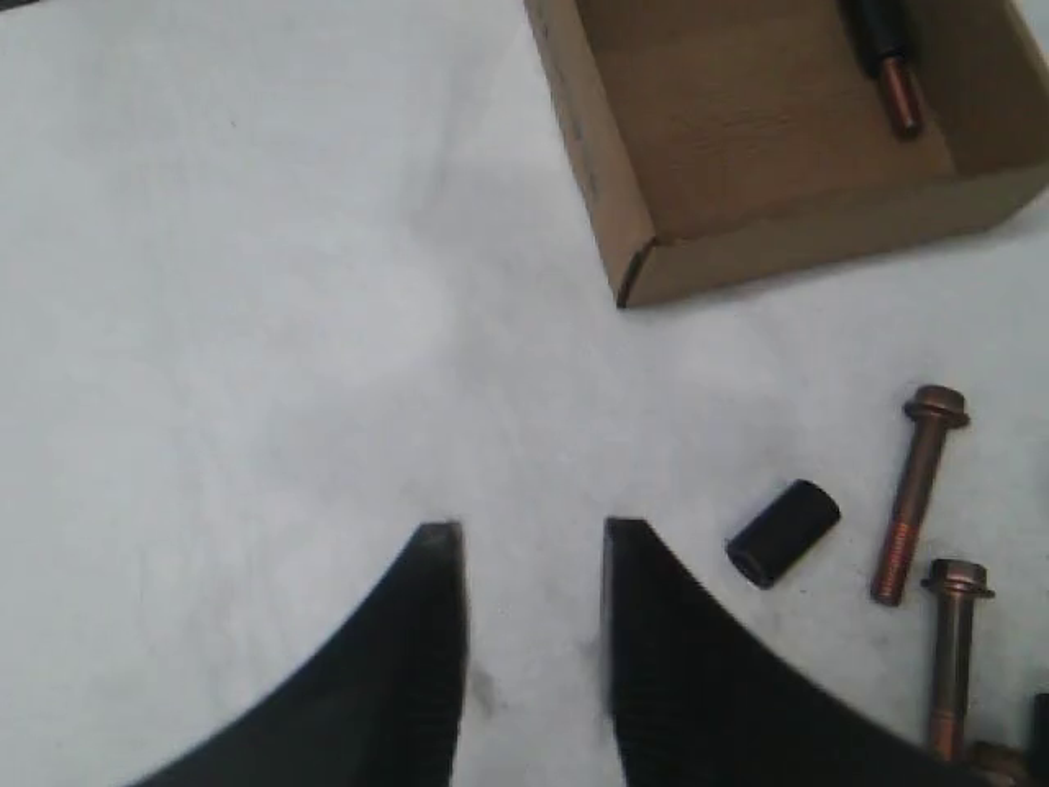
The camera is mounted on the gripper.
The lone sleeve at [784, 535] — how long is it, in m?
around 0.037 m
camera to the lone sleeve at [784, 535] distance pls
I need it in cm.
around 25.3 cm
